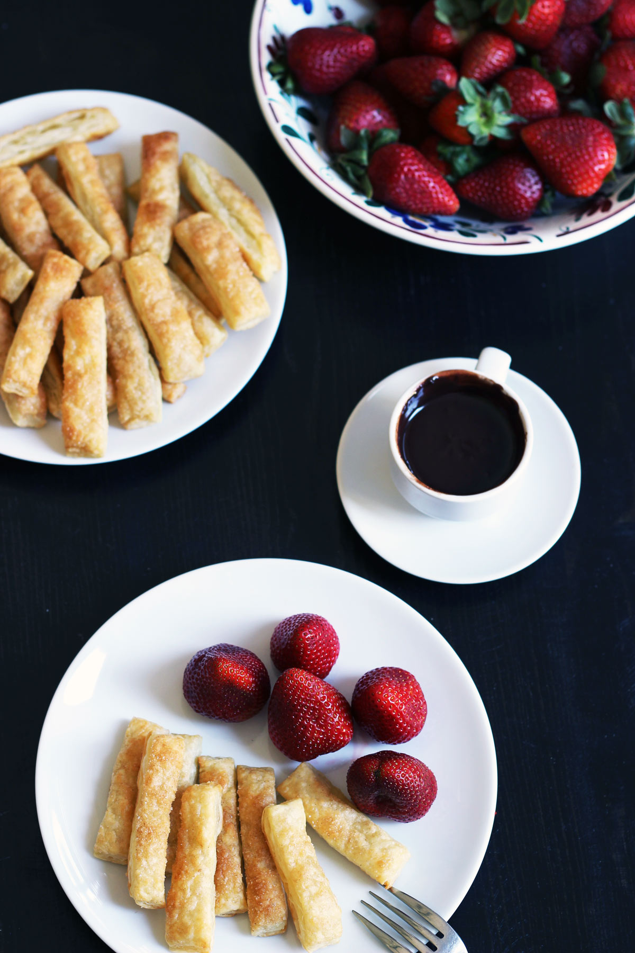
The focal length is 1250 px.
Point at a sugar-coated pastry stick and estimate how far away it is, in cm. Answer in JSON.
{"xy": [152, 819], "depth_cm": 57.7}
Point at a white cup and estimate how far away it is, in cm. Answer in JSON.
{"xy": [447, 500], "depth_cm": 60.0}
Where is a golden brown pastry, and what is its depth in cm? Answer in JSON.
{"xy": [259, 852], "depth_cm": 58.7}
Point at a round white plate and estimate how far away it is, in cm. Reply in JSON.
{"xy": [446, 537], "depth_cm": 63.7}
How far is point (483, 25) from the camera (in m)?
0.656
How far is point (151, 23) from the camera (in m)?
0.739
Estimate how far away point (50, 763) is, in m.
0.598
